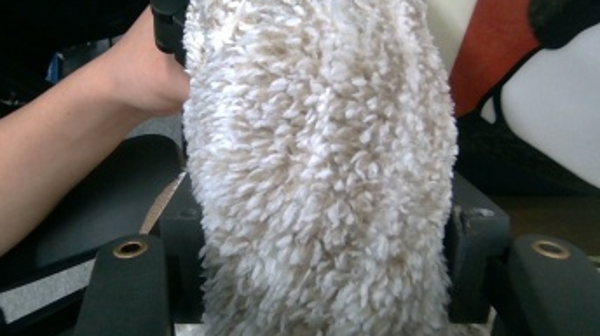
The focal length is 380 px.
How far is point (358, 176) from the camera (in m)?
0.069
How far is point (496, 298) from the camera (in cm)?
7.2
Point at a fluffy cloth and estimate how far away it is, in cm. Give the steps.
Location: (320, 124)
Edge pixels: (191, 171), (455, 152)
Apparent span = sqrt((455 - 191)^2 + (171 - 152)^2) = 265 px
True span ≈ 5.1 cm
Depth = focal length * true span / apparent span = 380 * 5.1 / 265 = 7.3 cm
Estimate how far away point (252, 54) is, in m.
0.071
